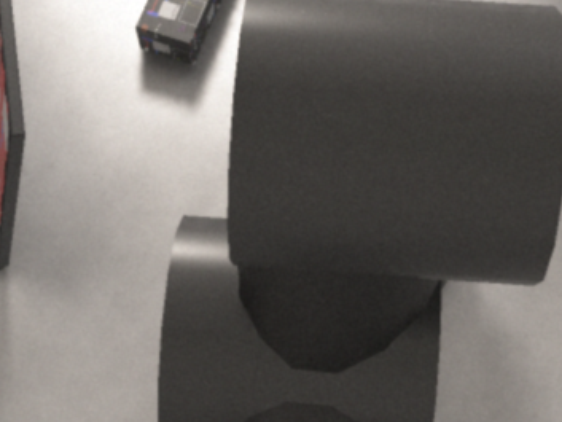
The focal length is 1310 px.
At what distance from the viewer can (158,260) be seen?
960 mm

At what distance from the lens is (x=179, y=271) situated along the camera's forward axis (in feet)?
1.845

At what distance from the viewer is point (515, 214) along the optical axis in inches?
18.02

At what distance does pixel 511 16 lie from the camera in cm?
47.4

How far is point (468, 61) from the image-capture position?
457 millimetres

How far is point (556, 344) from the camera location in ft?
3.061
